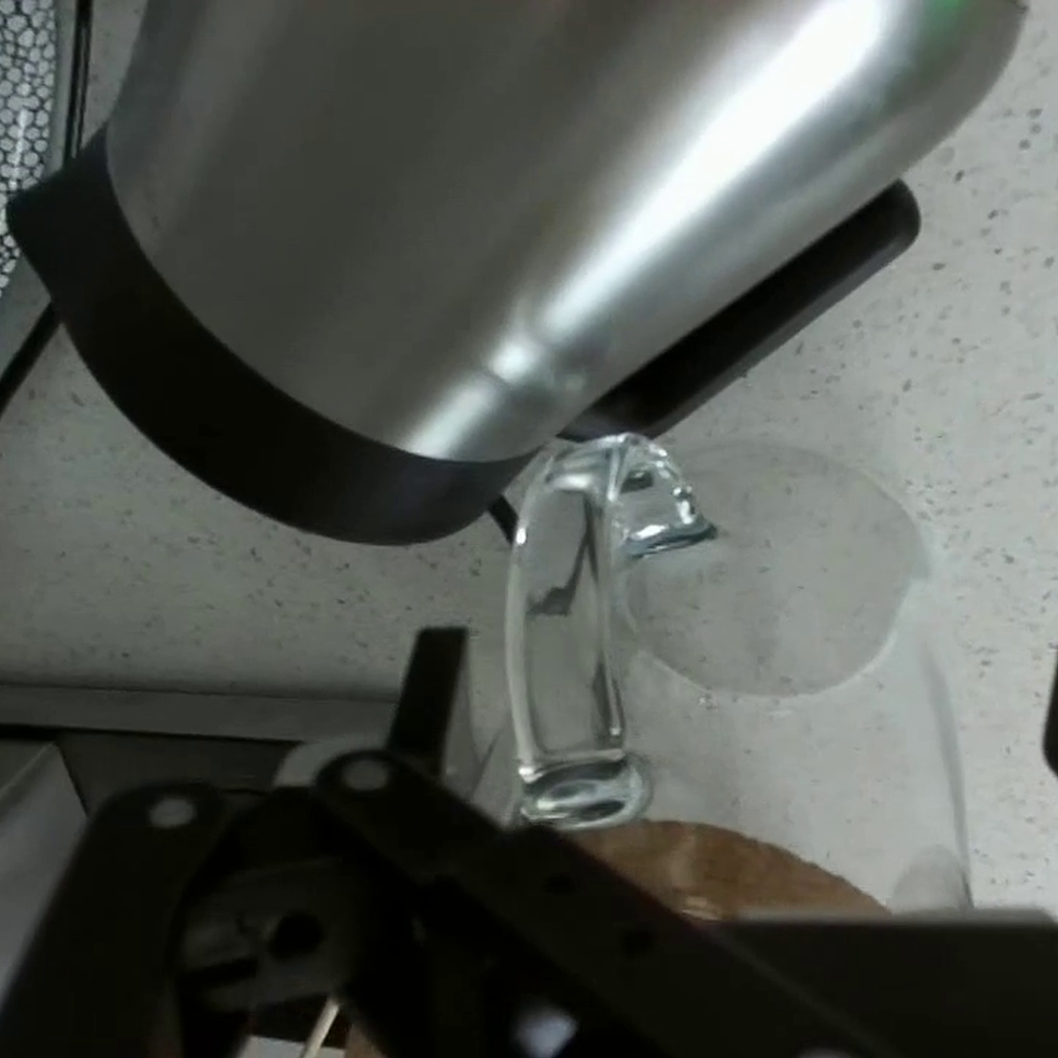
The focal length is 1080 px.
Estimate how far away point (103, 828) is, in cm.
10.3
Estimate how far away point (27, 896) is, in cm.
42.7
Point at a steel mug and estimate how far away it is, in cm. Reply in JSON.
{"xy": [484, 221], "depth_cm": 19.9}
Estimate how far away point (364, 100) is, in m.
0.187
